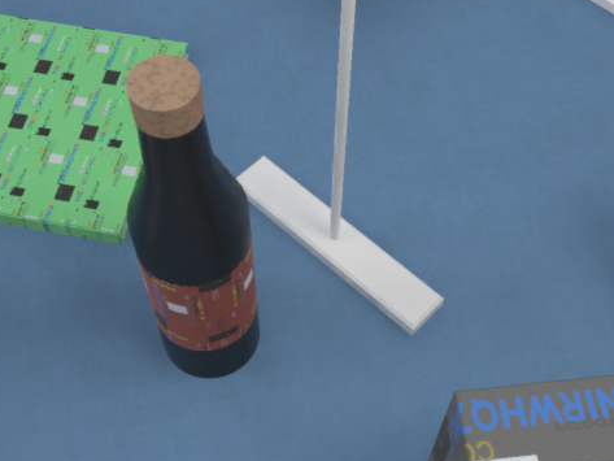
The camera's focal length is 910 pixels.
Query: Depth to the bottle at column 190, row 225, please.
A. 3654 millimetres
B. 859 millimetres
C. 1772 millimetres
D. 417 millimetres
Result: D. 417 millimetres
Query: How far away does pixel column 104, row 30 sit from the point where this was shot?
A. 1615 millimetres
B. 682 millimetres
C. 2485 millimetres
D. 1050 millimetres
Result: B. 682 millimetres
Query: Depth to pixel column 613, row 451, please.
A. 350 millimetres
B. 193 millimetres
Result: A. 350 millimetres
